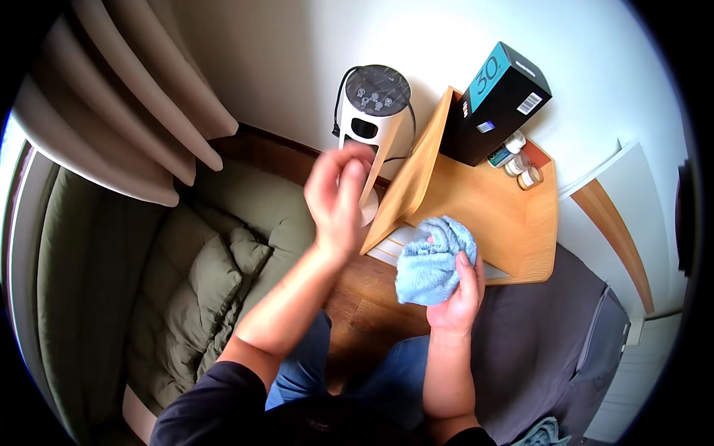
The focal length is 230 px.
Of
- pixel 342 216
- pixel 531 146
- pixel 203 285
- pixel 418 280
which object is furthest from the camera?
pixel 203 285

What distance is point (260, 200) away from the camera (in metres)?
0.708

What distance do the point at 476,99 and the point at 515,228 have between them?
0.289 metres

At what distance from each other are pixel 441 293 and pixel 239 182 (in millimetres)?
733

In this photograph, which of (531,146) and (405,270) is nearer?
(405,270)

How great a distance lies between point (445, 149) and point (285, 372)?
0.539 metres

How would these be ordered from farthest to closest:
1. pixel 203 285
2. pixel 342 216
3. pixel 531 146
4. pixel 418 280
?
1. pixel 203 285
2. pixel 531 146
3. pixel 418 280
4. pixel 342 216

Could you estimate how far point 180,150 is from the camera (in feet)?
1.751

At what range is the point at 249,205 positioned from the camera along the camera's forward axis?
27.80 inches

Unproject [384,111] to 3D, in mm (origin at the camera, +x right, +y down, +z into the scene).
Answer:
(66, -183, 356)

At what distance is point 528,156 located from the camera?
0.399 metres

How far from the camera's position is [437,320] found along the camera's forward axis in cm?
28.5

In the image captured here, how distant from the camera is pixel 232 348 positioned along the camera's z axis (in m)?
0.269

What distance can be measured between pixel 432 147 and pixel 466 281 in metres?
0.211

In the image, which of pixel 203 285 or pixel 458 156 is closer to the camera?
pixel 458 156

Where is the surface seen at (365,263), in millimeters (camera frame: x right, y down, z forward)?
(72, 167, 845)

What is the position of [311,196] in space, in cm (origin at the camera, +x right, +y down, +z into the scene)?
(-3.8, -2.4, 25.2)

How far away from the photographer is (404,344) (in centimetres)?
51.4

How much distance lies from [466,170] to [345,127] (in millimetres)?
275

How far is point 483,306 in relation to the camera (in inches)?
18.10

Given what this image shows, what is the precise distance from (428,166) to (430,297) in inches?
7.28

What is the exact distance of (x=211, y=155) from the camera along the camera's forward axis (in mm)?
531

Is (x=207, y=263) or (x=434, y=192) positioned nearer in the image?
(x=434, y=192)
